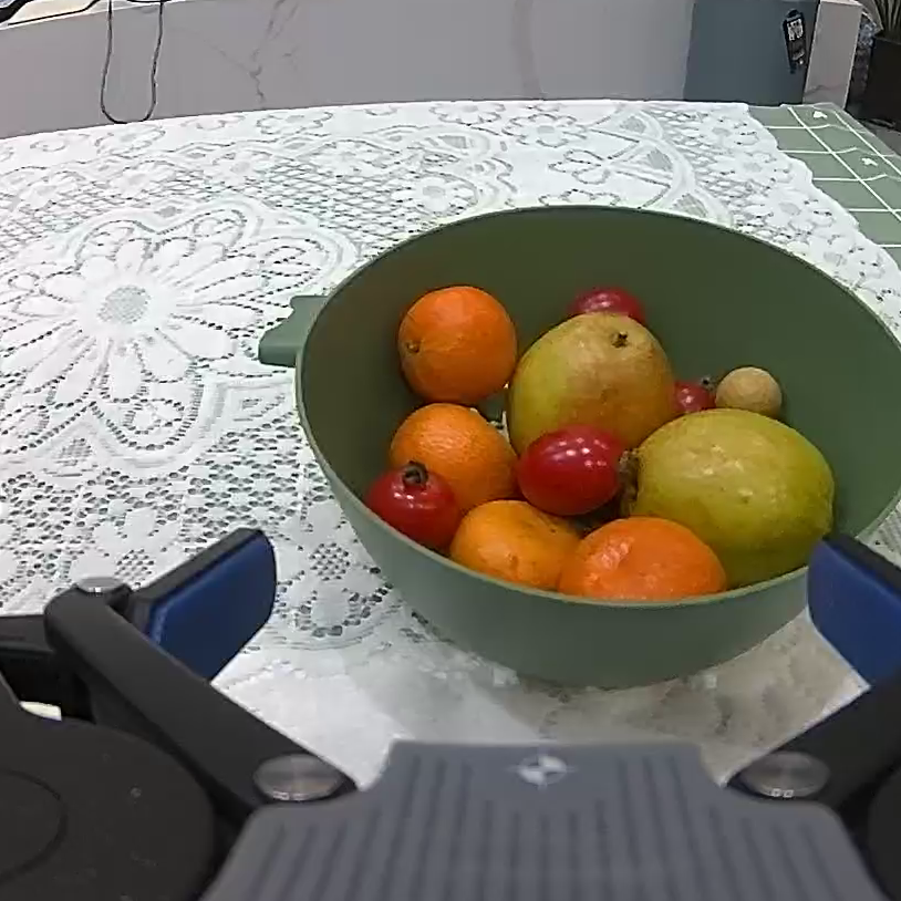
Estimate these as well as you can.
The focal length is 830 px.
### To grab the large yellow fruit at pixel column 602, row 372 from the side while staying clear of the orange at pixel column 455, row 338, approach from its right or left side, camera's view?
right

### When the large yellow fruit at pixel column 602, row 372 is dragged toward the photo's centre, which side of it leads, left or right?
left

